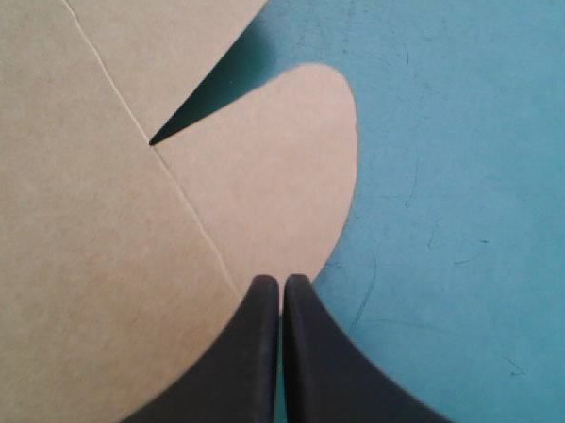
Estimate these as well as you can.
Q1. Determine whether pixel (227, 420) is positioned farther from the camera than the box near (68, 266). (yes/no)
A1. No

Q2. How far are the box near (68, 266) and pixel (227, 420) from each other? Roughly is fine.
A2. Around 17 centimetres.

Q3. Let me know whether pixel (338, 172) is farther from the camera than 12 centimetres. (yes/no)
A3. Yes

Q4. Pixel (183, 278) — depth? Roughly is fine.
A4. The depth is 21 centimetres.

